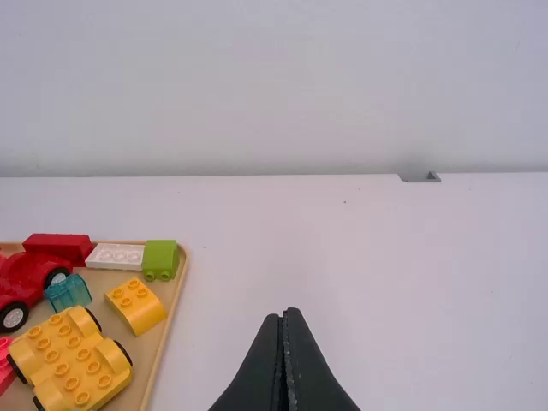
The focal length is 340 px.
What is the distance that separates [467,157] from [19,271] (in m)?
0.668

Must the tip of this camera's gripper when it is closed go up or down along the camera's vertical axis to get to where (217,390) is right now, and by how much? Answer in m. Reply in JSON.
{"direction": "down", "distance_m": 0.110}

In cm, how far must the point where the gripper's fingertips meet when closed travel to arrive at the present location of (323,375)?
3.6

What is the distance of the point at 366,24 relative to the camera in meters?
0.467

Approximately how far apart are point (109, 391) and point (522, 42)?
65.8 centimetres

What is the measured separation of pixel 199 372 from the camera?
10.84 inches

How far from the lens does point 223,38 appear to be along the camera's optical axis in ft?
1.548

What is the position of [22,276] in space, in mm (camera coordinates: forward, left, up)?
(332, 260, -68)

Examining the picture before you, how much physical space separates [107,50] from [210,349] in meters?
0.439

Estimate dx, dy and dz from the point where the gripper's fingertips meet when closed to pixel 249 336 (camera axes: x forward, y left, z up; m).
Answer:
(0.211, 0.030, -0.082)

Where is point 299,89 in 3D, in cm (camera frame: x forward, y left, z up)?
(51.6, -2.8, 18.4)

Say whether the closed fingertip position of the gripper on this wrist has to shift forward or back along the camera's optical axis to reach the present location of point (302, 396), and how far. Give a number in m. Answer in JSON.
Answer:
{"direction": "back", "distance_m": 0.040}

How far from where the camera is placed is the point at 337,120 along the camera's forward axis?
0.545 m

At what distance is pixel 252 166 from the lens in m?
0.588

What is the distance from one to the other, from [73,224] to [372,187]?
0.436 m

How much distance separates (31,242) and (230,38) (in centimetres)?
36.3

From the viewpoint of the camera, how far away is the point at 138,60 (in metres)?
0.486

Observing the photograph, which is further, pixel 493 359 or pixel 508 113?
pixel 508 113

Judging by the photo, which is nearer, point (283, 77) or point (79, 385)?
point (79, 385)

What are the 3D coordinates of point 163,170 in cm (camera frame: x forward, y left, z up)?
(58.8, 20.8, 6.7)

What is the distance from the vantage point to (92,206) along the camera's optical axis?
18.97 inches

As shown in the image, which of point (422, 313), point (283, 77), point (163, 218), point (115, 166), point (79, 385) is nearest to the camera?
point (79, 385)

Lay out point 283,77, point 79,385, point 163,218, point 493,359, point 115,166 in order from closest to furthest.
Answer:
point 79,385 → point 493,359 → point 163,218 → point 283,77 → point 115,166

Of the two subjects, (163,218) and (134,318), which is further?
(163,218)

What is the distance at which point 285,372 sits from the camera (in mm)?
73

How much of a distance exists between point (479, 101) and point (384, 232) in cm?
29.2

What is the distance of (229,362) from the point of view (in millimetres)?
284
